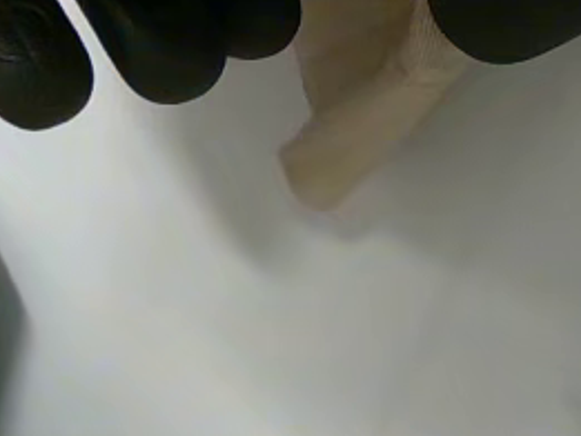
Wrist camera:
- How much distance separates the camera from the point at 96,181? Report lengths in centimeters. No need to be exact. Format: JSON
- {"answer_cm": 20}
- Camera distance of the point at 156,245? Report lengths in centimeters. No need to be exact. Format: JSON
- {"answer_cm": 19}
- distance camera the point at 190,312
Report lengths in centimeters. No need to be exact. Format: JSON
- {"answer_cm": 18}
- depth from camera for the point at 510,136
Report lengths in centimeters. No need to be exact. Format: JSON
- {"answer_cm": 15}
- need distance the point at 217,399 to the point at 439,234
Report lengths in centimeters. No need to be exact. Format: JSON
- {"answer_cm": 5}
